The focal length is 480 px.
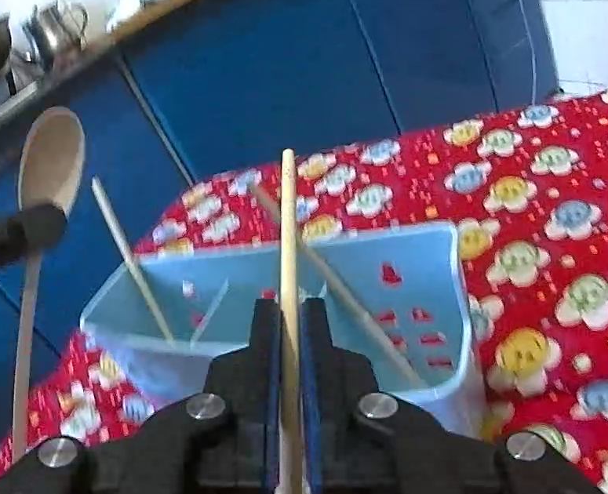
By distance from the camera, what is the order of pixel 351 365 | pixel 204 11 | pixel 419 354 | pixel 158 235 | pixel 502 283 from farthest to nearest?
pixel 204 11 > pixel 158 235 > pixel 502 283 > pixel 419 354 > pixel 351 365

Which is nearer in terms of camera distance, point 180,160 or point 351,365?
point 351,365

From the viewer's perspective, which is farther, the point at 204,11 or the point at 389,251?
the point at 204,11

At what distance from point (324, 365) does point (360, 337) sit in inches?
5.63

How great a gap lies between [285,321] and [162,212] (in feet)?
2.364

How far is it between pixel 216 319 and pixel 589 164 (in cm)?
29.1

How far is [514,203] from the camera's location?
0.326 meters

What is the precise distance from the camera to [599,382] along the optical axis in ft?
0.695

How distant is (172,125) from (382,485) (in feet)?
2.510

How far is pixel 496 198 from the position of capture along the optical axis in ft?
1.108

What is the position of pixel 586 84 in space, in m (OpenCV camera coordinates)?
(0.959, -0.516, 1.349)

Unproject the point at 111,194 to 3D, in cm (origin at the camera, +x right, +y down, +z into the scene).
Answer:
(-31.4, -8.1, 74.0)

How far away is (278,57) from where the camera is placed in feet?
2.728

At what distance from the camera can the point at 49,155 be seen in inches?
7.31

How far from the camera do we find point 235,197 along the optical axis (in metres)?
0.519

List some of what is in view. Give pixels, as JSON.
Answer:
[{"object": "wooden chopstick", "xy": [288, 212]}]

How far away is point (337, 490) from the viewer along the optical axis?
72 mm

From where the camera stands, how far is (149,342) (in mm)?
205
